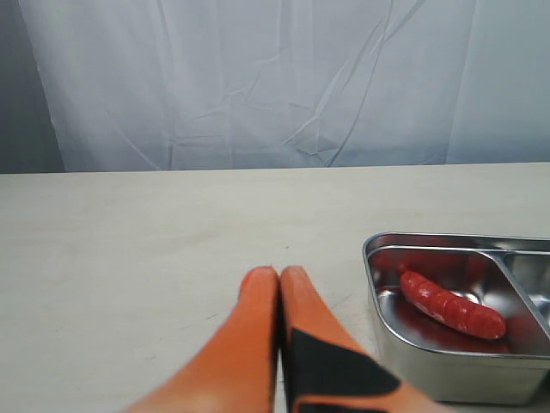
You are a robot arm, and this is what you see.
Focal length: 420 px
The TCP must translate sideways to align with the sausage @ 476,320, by 174 mm to the right.
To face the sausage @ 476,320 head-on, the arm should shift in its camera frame down.
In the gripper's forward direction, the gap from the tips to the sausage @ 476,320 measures 206 mm.
